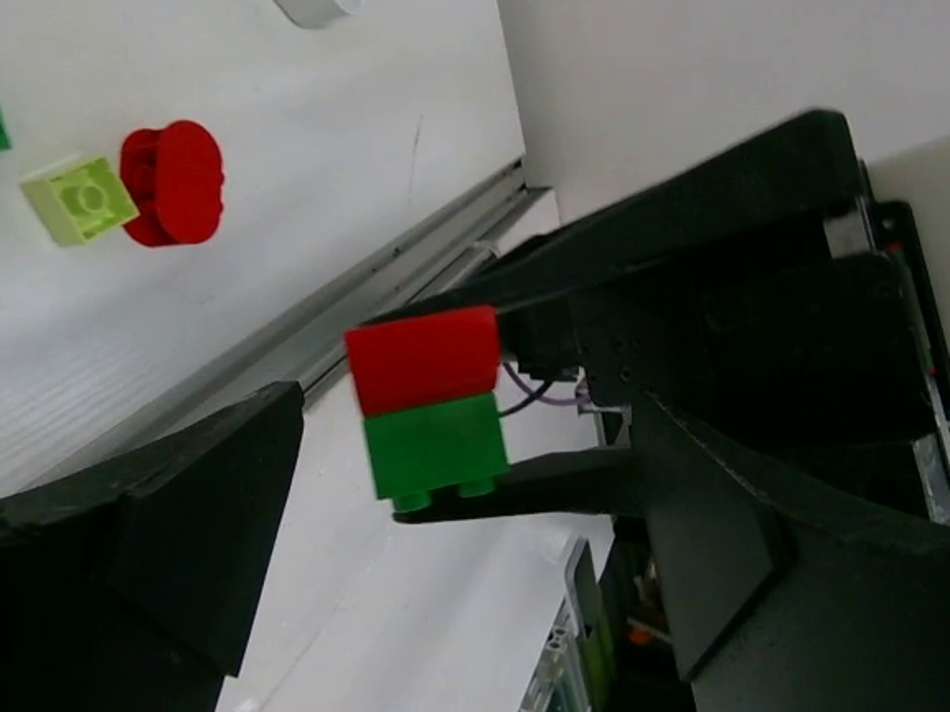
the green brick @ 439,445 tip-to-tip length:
1.2 inches.
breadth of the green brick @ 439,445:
0.7 inches.
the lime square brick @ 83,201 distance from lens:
11.5 inches.
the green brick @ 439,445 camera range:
5.9 inches.
